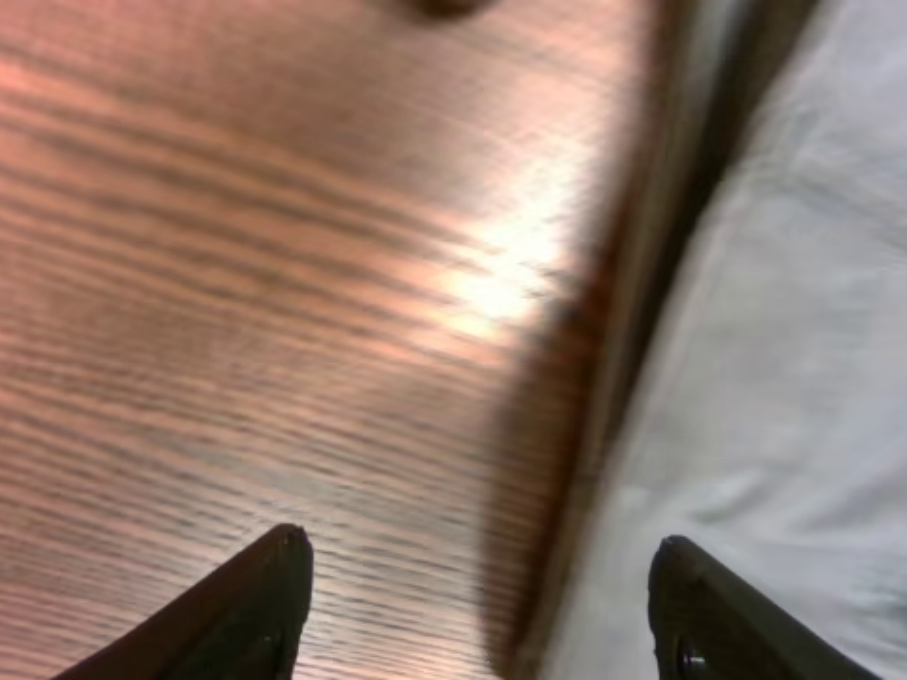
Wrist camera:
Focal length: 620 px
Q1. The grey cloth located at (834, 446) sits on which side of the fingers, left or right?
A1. right

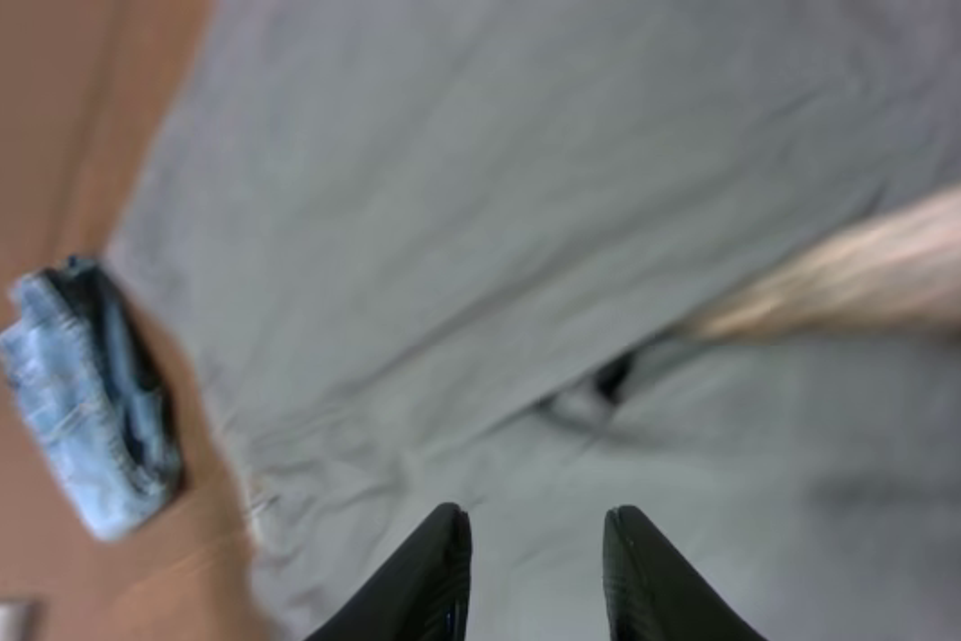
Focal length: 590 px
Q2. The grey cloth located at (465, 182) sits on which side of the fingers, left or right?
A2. left

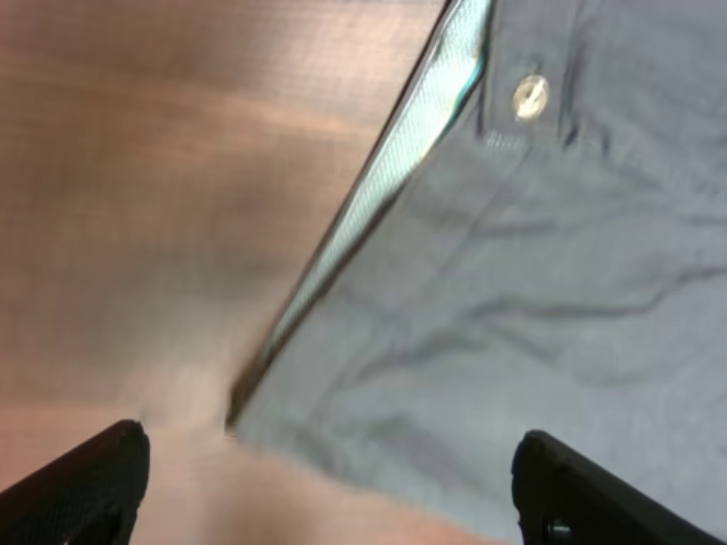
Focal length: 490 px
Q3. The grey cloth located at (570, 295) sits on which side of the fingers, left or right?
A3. right

